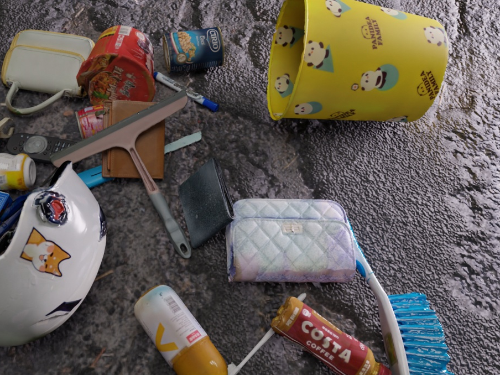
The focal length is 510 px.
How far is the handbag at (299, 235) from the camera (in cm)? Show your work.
Edge pixels: (226, 242), (355, 242)
Physical span parallel to the image plane ≈ 20.3 cm
Apparent span = 355 - 226 = 129 px
Distance = focal length * physical span / apparent span = 510 * 20.3 / 129 = 80.3 cm
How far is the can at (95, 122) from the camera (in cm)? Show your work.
Edge pixels: (75, 112), (110, 102)
Physical span parallel to the image plane ≈ 6.5 cm
Apparent span = sqrt((110 - 75)^2 + (112 - 102)^2) = 36 px
Distance = focal length * physical span / apparent span = 510 * 6.5 / 36 = 92.1 cm
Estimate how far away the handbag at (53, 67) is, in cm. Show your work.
Edge pixels: (4, 57), (88, 56)
Physical span parallel to the image plane ≈ 15.6 cm
Apparent span = sqrt((88 - 4)^2 + (57 - 56)^2) = 84 px
Distance = focal length * physical span / apparent span = 510 * 15.6 / 84 = 94.7 cm
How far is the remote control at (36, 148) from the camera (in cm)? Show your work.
Edge pixels: (11, 136), (72, 144)
Physical span parallel to the image plane ≈ 10.9 cm
Apparent span = sqrt((72 - 11)^2 + (144 - 136)^2) = 62 px
Distance = focal length * physical span / apparent span = 510 * 10.9 / 62 = 89.7 cm
